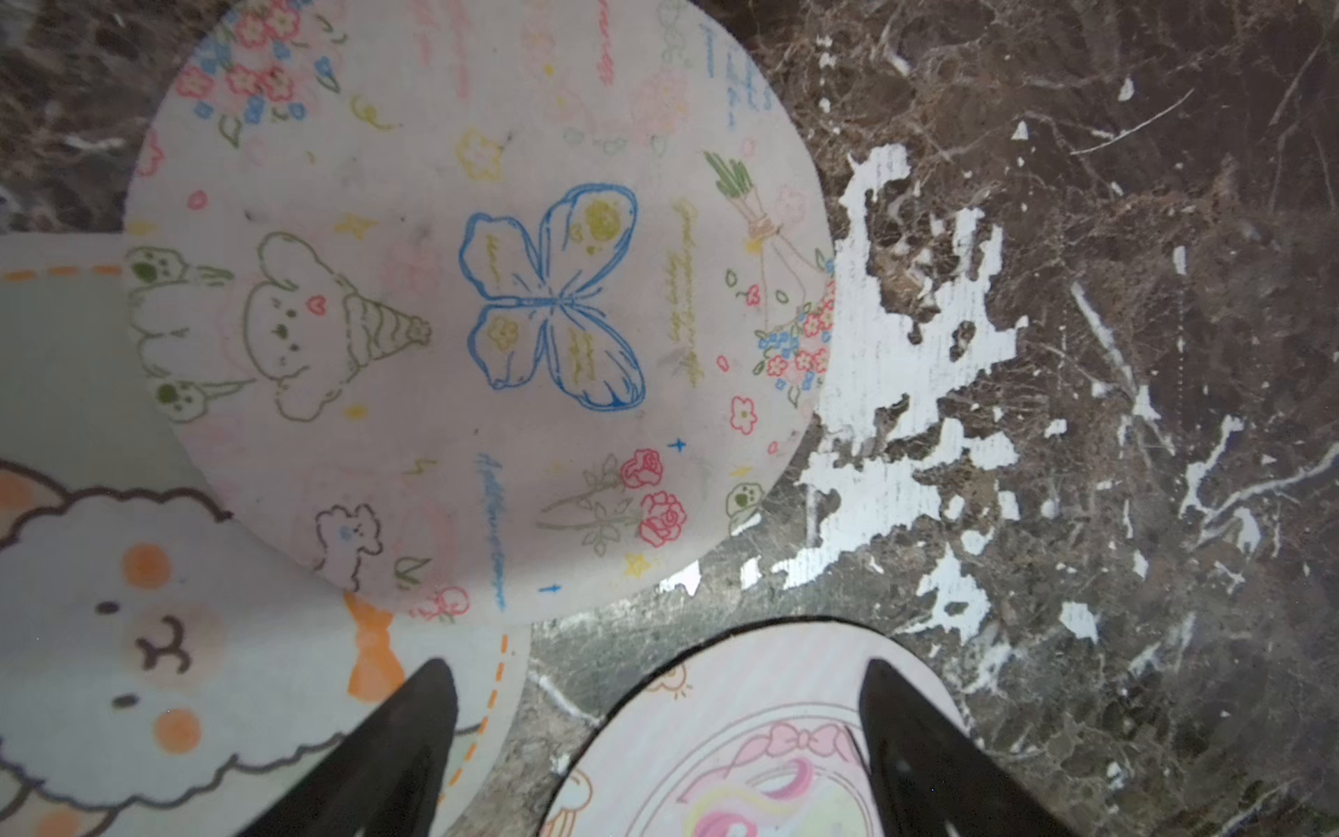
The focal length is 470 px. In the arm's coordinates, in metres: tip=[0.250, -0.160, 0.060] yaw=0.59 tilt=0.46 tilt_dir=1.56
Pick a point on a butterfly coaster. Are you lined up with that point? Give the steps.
Butterfly coaster: at (479, 312)
Going straight down, the gripper lands at: (616, 579)
Offset right in the picture ~ -0.036 m
Offset up in the picture ~ 0.074 m
Picture right, in the arm's axes = (cos(yaw), sin(yaw)) = (cos(0.59), sin(0.59)) = (0.831, 0.556)
Picture up, in the arm's axes = (-sin(yaw), cos(yaw)) = (-0.556, 0.831)
Move = offset right * picture right + offset up * picture up = -0.036 * (0.831, 0.556) + 0.074 * (-0.556, 0.831) = (-0.071, 0.041) m
Target = tip + move = (0.250, -0.160) + (-0.071, 0.041) = (0.179, -0.119) m
Length of the move = sqrt((-0.071)**2 + 0.041**2) = 0.082 m
Lined up (within 0.02 m)? 0.082 >= 0.02, so no
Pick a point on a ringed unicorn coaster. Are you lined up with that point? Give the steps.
Ringed unicorn coaster: at (761, 769)
Going straight down, the gripper lands at: (616, 579)
Offset right in the picture ~ 0.050 m
Offset up in the picture ~ -0.072 m
Picture right, in the arm's axes = (cos(yaw), sin(yaw)) = (cos(0.59), sin(0.59)) = (0.831, 0.556)
Picture up, in the arm's axes = (-sin(yaw), cos(yaw)) = (-0.556, 0.831)
Move = offset right * picture right + offset up * picture up = 0.050 * (0.831, 0.556) + (-0.072) * (-0.556, 0.831) = (0.082, -0.032) m
Target = tip + move = (0.250, -0.160) + (0.082, -0.032) = (0.332, -0.192) m
Length of the move = sqrt(0.082**2 + (-0.032)**2) = 0.088 m
Lined up (within 0.02 m)? 0.088 >= 0.02, so no
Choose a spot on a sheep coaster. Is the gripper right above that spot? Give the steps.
Sheep coaster: at (167, 637)
Going straight down, the gripper lands at: (616, 579)
Offset right in the picture ~ -0.112 m
Offset up in the picture ~ -0.002 m
Picture right, in the arm's axes = (cos(yaw), sin(yaw)) = (cos(0.59), sin(0.59)) = (0.831, 0.556)
Picture up, in the arm's axes = (-sin(yaw), cos(yaw)) = (-0.556, 0.831)
Move = offset right * picture right + offset up * picture up = -0.112 * (0.831, 0.556) + (-0.002) * (-0.556, 0.831) = (-0.092, -0.064) m
Target = tip + move = (0.250, -0.160) + (-0.092, -0.064) = (0.158, -0.224) m
Length of the move = sqrt((-0.092)**2 + (-0.064)**2) = 0.112 m
Lined up (within 0.02 m)? 0.112 >= 0.02, so no
